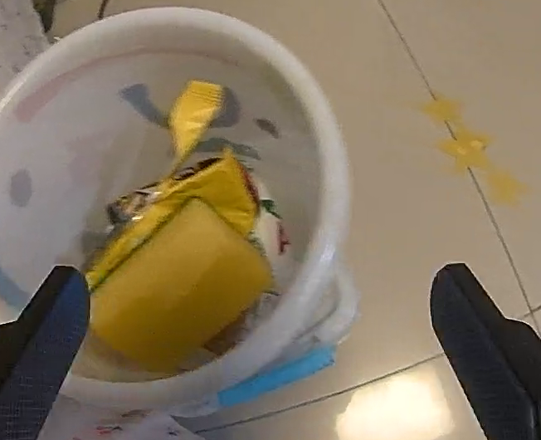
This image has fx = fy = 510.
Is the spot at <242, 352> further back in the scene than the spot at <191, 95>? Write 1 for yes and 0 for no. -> 0
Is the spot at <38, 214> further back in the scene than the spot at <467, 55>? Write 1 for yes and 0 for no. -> 0
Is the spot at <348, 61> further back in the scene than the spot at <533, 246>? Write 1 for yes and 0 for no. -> 1
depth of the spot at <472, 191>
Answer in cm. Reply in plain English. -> About 50.9 cm from the camera.
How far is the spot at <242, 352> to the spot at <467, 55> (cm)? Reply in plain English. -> About 50.9 cm.
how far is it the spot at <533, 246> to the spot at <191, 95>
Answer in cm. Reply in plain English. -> Roughly 40.7 cm in a straight line.
